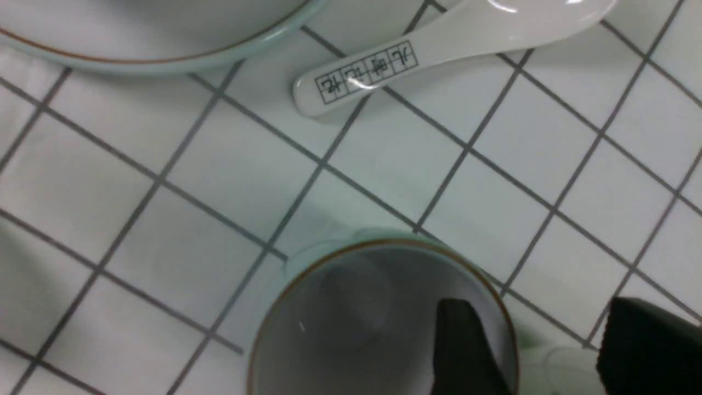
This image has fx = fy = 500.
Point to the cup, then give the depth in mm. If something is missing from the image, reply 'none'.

(351, 318), 207 mm

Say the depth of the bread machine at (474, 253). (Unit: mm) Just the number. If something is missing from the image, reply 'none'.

none

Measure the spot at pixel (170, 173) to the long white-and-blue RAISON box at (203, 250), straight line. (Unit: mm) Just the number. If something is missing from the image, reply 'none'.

none

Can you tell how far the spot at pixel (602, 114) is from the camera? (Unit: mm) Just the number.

225

